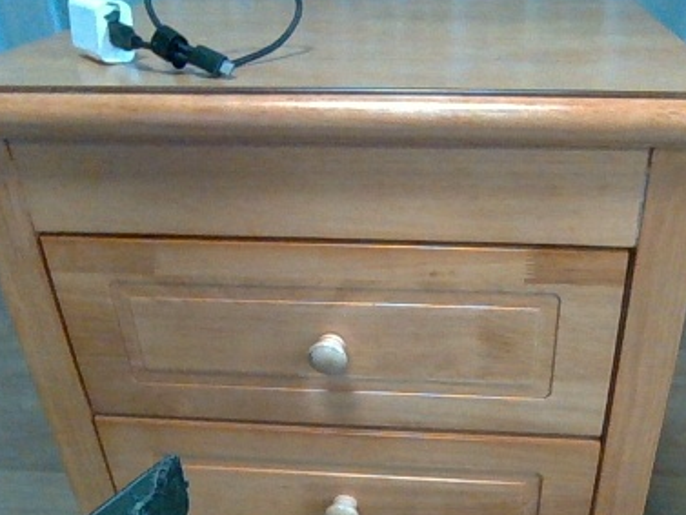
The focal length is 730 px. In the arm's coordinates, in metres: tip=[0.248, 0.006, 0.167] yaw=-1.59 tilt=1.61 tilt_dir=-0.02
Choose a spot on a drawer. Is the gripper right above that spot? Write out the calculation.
Drawer: pixel (330, 335)
Spot straight below the gripper: below the image
Error right in the image ≈ -0.068 m
Error up in the image ≈ 0.334 m
Image right, in the arm's axes = (cos(yaw), sin(yaw)) = (cos(-1.59), sin(-1.59)) = (-0.019, -1.000)
Image up, in the arm's axes = (-sin(yaw), cos(yaw)) = (1.000, -0.019)
Move = error right × image right + error up × image up = -0.068 × (-0.019, -1.000) + 0.334 × (1.000, -0.019) = (0.335, 0.062) m
Goal = tip + move = (0.248, 0.006) + (0.335, 0.062) = (0.583, 0.068) m
Length of the move = √(0.335² + 0.062²) = 0.341 m
Lined up (within 0.02 m)? 0.341 ≥ 0.02, so no
